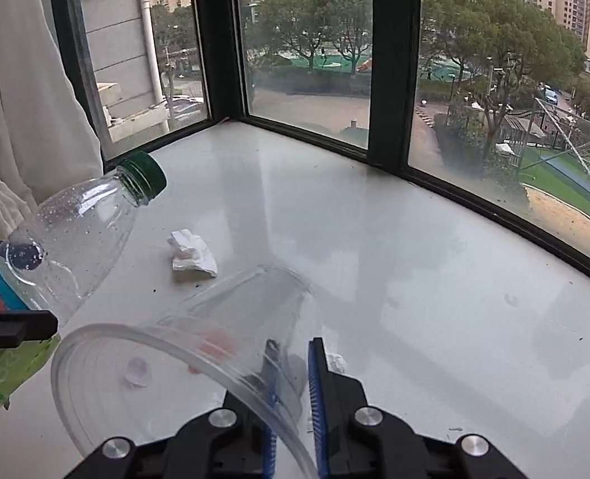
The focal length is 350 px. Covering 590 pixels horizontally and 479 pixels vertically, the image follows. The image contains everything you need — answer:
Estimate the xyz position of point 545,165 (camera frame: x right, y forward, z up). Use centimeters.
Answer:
(38.1, 41.3, 12.2)

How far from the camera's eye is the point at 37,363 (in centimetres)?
14.7

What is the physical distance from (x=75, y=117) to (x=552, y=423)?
818 millimetres

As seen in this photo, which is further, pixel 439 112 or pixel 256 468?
pixel 439 112

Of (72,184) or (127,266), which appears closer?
(127,266)

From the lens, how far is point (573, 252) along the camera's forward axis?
0.416 metres

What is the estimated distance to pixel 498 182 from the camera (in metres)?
0.492

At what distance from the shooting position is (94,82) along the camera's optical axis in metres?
0.623

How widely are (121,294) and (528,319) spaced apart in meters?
0.530

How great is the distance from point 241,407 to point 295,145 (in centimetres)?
70.3

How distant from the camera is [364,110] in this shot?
0.628 metres

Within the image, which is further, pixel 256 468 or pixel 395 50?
pixel 395 50

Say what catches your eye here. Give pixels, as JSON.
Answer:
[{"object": "glossy white bay-window ledge", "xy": [435, 292]}]

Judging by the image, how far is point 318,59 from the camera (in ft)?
2.093

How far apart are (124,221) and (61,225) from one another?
0.041 meters

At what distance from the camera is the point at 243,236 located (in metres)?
0.495

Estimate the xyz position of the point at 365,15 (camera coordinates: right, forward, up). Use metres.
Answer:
(0.125, 0.507, 0.402)

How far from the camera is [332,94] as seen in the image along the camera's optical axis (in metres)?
0.662
